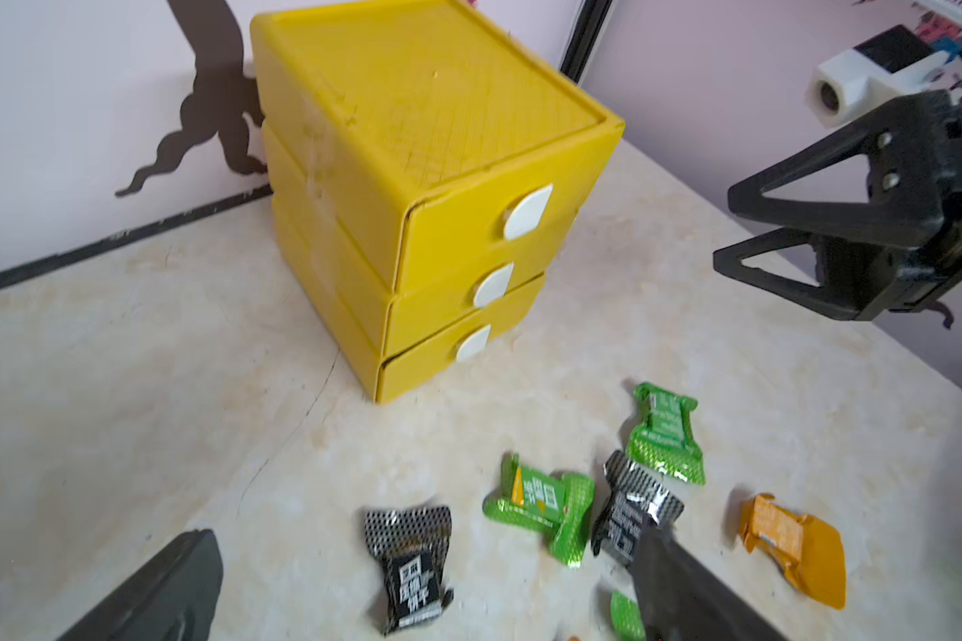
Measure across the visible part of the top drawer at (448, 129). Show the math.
Actual size ≈ 21.5 cm
Edge pixels: (355, 3), (525, 232)
Size in the image = √((525 − 355)² + (232 − 3)²) = 285 px
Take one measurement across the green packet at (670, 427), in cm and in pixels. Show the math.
Actual size ≈ 7.4 cm
Edge pixels: (665, 474), (675, 394)
Size in the image = √((675 − 665)² + (474 − 394)²) = 81 px
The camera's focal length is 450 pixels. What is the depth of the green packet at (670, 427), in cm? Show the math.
Distance from the camera = focal length × actual size ÷ size in the image = 450 × 7.4 ÷ 81 = 41.1 cm
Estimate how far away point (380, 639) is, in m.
0.305
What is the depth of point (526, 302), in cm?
44.3
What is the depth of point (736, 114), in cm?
67.0
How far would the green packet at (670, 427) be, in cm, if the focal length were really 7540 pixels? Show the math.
Distance from the camera = focal length × actual size ÷ size in the image = 7540 × 7.4 ÷ 81 = 688.8 cm
